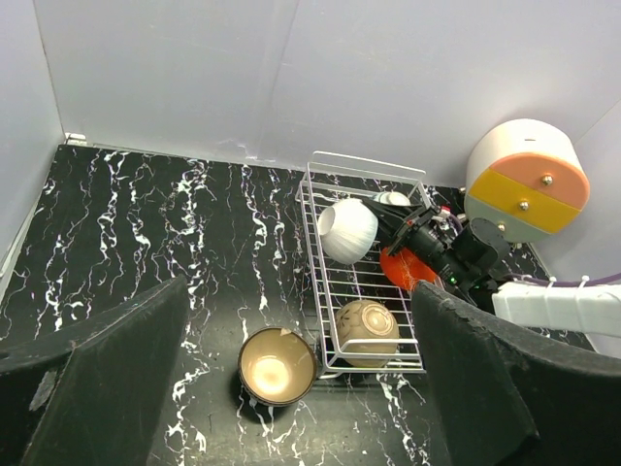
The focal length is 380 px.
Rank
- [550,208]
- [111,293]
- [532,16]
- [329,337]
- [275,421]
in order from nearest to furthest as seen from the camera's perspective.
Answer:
[275,421] < [111,293] < [329,337] < [532,16] < [550,208]

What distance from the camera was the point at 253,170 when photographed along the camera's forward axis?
862mm

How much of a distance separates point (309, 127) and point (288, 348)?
49.1 cm

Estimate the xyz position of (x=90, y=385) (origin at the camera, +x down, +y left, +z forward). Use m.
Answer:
(0.032, 0.046, 0.081)

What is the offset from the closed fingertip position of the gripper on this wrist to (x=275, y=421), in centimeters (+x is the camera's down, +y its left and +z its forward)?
(24.6, 3.9, 39.1)

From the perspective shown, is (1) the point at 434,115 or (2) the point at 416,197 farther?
(2) the point at 416,197

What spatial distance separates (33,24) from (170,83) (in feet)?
0.728

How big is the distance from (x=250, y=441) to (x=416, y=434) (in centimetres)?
25.9

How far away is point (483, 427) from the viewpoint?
8.9 cm

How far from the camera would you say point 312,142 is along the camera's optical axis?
87.4 centimetres

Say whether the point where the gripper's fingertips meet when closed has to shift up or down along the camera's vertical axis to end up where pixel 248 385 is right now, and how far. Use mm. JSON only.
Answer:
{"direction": "down", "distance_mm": 184}

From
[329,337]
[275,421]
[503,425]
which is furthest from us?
[329,337]

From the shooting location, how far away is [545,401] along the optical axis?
0.066 metres

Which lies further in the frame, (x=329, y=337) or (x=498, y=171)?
(x=498, y=171)

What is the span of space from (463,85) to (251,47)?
458mm

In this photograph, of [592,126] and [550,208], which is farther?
[592,126]

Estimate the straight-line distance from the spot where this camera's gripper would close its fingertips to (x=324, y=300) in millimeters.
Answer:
558

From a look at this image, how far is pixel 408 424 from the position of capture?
0.591 meters

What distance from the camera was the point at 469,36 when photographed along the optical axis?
73.7 cm

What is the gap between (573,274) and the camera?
91.6cm

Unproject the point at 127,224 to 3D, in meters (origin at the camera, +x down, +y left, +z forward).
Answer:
(-0.020, 0.315, 0.677)

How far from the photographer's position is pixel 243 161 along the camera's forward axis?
0.869 metres

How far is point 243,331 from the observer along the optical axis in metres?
0.612

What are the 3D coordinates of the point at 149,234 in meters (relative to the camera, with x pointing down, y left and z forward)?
(-0.003, 0.275, 0.678)

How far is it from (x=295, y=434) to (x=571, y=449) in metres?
0.535

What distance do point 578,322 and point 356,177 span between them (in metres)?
0.587

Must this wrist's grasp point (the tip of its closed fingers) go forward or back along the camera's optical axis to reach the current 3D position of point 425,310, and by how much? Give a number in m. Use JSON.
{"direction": "back", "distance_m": 0.019}
